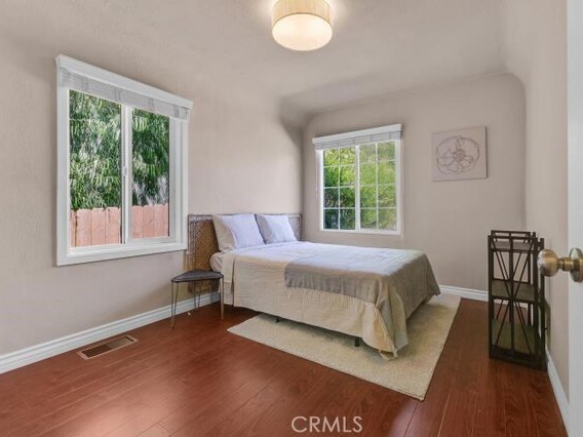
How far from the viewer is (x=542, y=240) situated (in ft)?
6.19

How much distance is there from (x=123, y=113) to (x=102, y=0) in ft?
2.83

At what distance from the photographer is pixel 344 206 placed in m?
4.31

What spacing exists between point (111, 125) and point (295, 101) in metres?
2.31

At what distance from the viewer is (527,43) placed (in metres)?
2.14

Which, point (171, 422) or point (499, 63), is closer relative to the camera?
point (171, 422)

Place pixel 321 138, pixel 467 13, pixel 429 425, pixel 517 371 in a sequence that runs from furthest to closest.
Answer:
1. pixel 321 138
2. pixel 467 13
3. pixel 517 371
4. pixel 429 425

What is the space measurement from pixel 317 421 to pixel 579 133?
5.06 feet

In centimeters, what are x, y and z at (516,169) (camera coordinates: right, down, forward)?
(243, -53, 297)

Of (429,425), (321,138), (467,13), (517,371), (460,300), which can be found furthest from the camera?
(321,138)

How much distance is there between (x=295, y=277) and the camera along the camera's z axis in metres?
2.45

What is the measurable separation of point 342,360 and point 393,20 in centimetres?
261

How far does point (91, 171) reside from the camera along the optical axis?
251 centimetres

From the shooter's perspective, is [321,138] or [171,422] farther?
[321,138]

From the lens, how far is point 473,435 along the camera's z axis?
1.29m

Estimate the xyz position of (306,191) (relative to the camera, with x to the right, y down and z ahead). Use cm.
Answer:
(25, -44, 465)

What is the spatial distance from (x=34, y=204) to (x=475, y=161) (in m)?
4.11

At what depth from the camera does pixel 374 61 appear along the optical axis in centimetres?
287

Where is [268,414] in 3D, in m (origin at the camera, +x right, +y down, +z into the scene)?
(-0.11, 1.01, 1.48)

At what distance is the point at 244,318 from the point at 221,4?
261cm

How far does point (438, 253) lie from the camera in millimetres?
3462

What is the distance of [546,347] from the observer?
183cm

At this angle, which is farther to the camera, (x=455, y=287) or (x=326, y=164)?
(x=326, y=164)
